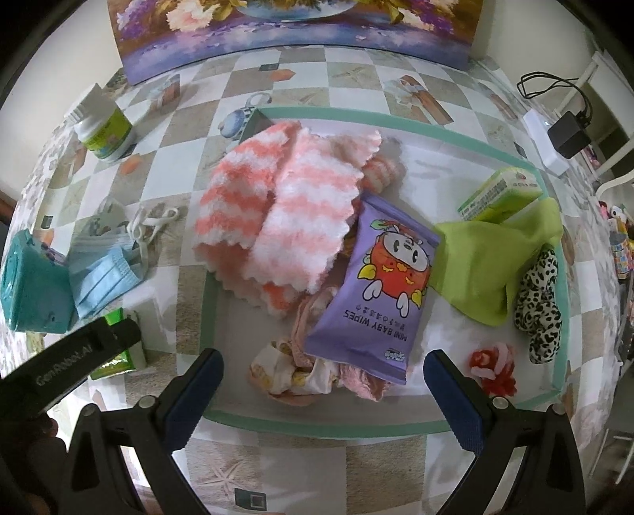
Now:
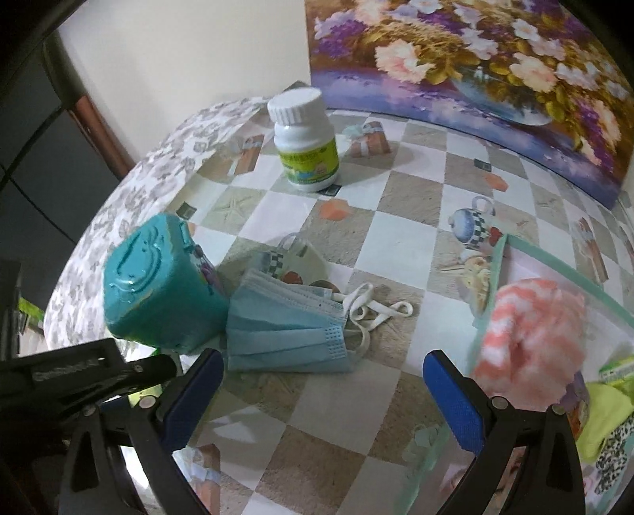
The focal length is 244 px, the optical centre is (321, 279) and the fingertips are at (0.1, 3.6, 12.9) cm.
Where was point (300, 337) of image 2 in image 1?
[101, 269]
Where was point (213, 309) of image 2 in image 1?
[59, 277]
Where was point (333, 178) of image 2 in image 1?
[130, 140]
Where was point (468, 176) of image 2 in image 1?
[249, 82]
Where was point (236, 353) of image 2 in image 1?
[78, 303]
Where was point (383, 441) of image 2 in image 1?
[181, 334]
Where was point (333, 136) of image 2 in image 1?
[114, 110]
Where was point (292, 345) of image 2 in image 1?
[98, 278]
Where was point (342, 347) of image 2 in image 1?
[125, 264]
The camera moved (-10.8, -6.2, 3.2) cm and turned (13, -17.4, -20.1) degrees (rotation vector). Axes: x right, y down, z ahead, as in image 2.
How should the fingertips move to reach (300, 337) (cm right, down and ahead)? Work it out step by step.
In image 1: (101, 269)
Lens distortion: too large to triangulate
Depth by eye ≈ 15.6 cm
Right of the camera = (x - centre x) · depth / focal length = (300 - 321) · 15.6 / 244 = -1.3 cm
Down from the camera = (y - centre y) · depth / focal length = (337 - 279) · 15.6 / 244 = 3.7 cm
Offset = (right, down, depth) - fingertips = (-1.3, 3.7, 15.6) - (0.1, 3.6, 12.9) = (-1.4, 0.1, 2.7) cm
If I closed now, would that point be between the fingertips? no
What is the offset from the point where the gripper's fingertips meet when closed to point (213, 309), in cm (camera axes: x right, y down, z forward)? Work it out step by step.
In image 1: (59, 277)
Lens distortion: too large to triangulate
Depth by eye ≈ 15.9 cm
Right of the camera ≈ -7.6 cm
Down from the camera ≈ 2.1 cm
Offset = (right, down, depth) - fingertips = (-7.6, 2.1, 15.9) - (0.1, 3.6, 12.9) = (-7.7, -1.5, 3.0) cm
If I closed now, would that point be between the fingertips? no
